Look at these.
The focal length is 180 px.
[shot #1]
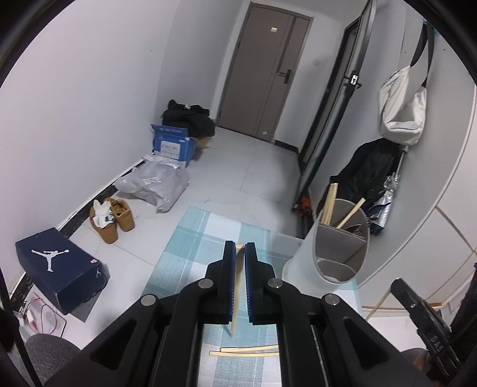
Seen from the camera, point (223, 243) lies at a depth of 367 millimetres.
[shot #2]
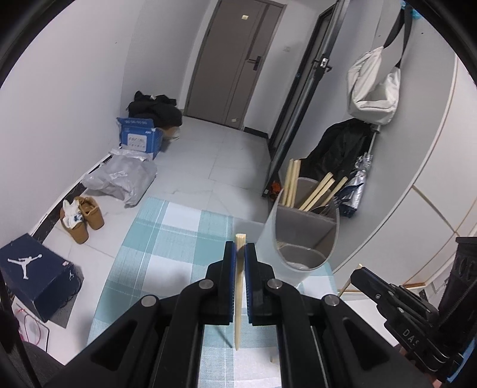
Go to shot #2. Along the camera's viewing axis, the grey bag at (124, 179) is 803 millimetres out.
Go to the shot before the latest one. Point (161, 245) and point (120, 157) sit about 590 millimetres from each other.
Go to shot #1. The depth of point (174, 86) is 1155 millimetres.
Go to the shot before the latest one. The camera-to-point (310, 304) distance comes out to 64 millimetres.
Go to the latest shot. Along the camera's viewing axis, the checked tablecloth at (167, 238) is 320 millimetres out.
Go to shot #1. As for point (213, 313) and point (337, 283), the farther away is point (337, 283).
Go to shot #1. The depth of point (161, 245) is 790 millimetres.
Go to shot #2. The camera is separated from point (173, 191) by 1065 millimetres.
